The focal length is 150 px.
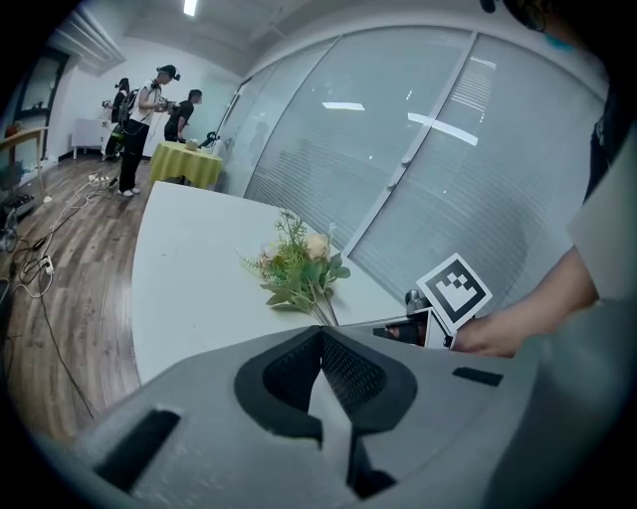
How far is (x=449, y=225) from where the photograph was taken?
1.294 feet

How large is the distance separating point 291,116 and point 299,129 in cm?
21.1

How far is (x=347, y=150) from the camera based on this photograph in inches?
23.76

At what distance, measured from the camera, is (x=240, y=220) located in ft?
1.272

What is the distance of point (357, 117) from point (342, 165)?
0.268 meters

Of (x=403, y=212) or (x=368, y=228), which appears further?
(x=368, y=228)

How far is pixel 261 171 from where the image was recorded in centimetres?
103.3

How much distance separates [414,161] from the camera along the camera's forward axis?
44.6 cm

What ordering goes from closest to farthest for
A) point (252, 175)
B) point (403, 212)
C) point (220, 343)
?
point (220, 343) → point (403, 212) → point (252, 175)

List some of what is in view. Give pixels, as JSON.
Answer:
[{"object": "flowers", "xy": [297, 267]}]

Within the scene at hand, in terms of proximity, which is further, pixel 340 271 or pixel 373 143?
pixel 373 143

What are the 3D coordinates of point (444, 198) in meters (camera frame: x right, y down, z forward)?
(0.416, -0.182, 0.398)

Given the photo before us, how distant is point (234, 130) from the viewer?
5.041 ft

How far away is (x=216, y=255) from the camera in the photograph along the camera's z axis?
0.767 ft

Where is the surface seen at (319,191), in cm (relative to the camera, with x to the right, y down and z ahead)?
(0.4, -30.0, 69.9)

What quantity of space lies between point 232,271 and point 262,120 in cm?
159.0

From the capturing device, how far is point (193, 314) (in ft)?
0.450

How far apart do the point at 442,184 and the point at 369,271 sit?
1.345 feet
